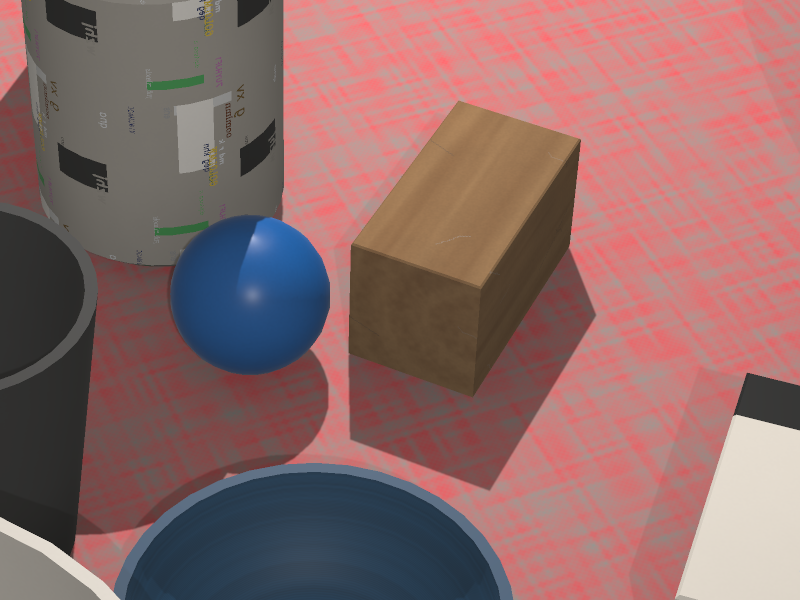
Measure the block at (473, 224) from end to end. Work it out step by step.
Physical size ≈ 8.0 cm
Opposite edges: (383, 365), (537, 125)
Size in the image = √((537 - 383)² + (365 - 125)²) = 285 px
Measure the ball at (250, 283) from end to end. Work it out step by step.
Physical size ≈ 4.2 cm
Opposite edges: (250, 215), (250, 374)
Size in the image = 374 - 215 = 159 px
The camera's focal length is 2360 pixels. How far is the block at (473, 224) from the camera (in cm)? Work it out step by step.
Depth = focal length · physical size / size in the image = 2360 · 8.0 / 285 = 66.2 cm
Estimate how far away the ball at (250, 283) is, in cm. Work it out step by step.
Depth = focal length · physical size / size in the image = 2360 · 4.2 / 159 = 62.3 cm
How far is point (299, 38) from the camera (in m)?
0.751
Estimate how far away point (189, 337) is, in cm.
62.2
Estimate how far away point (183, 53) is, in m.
0.613
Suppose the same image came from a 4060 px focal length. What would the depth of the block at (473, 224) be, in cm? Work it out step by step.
Depth = focal length · physical size / size in the image = 4060 · 8.0 / 285 = 114.0 cm
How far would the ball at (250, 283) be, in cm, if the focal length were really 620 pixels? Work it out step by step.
Depth = focal length · physical size / size in the image = 620 · 4.2 / 159 = 16.4 cm
